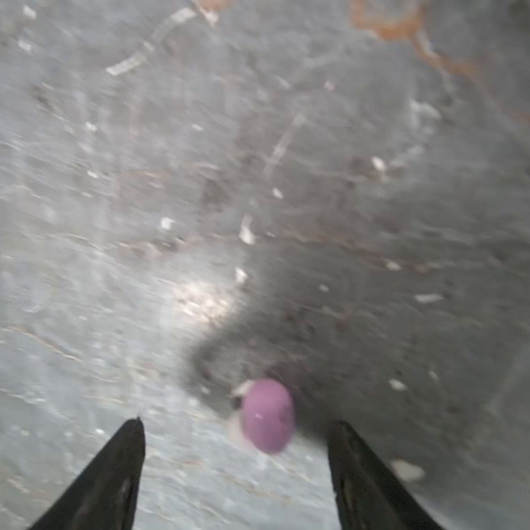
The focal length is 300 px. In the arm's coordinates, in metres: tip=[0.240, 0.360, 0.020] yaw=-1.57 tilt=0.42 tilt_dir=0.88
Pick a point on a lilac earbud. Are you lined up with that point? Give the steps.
Lilac earbud: at (269, 422)
Spot straight below the gripper: (248, 422)
Gap right in the picture ~ 0.007 m
Gap up in the picture ~ 0.002 m
Picture right, in the arm's axes = (cos(yaw), sin(yaw)) = (cos(-1.57), sin(-1.57)) = (0.001, -1.000)
Picture up, in the arm's axes = (-sin(yaw), cos(yaw)) = (1.000, 0.001)
Move = gap right * picture right + gap up * picture up = 0.007 * (0.001, -1.000) + 0.002 * (1.000, 0.001) = (0.002, -0.007) m
Target = tip + move = (0.240, 0.360) + (0.002, -0.007) = (0.242, 0.353) m
Distance to move = sqrt(0.002**2 + (-0.007)**2) = 0.007 m
Lined up (within 0.02 m)? 0.007 < 0.02, so yes
